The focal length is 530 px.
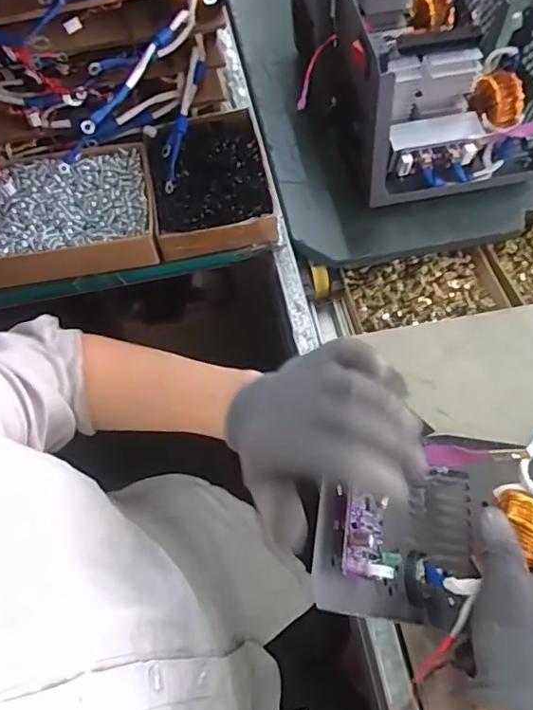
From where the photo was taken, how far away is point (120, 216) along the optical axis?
1.862 feet

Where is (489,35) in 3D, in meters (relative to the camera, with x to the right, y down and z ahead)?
(0.260, -0.373, 0.599)

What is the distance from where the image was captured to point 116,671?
30.8cm

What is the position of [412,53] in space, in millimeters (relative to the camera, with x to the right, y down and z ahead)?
(152, -316, 536)

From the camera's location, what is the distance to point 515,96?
1.815 ft

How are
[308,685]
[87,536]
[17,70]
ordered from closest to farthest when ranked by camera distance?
1. [87,536]
2. [17,70]
3. [308,685]

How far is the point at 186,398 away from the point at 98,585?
0.150 meters

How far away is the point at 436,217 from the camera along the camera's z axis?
595 mm

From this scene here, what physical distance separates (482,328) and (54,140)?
52.9 centimetres

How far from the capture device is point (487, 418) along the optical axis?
513 millimetres

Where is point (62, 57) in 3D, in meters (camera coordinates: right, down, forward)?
(-0.216, -0.316, 0.525)

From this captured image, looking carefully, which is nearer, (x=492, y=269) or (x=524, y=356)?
(x=524, y=356)

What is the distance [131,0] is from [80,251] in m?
0.255

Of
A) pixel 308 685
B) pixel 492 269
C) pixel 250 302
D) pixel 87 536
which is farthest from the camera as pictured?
pixel 250 302

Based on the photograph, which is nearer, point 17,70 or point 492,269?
point 17,70

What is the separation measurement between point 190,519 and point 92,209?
0.357 m

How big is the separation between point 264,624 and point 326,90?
599mm

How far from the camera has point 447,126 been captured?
1.872ft

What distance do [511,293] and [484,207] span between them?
101 mm

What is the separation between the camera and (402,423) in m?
0.318

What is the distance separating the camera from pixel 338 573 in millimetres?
319

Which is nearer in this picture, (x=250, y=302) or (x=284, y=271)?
(x=284, y=271)

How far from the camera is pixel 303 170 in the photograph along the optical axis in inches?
24.62
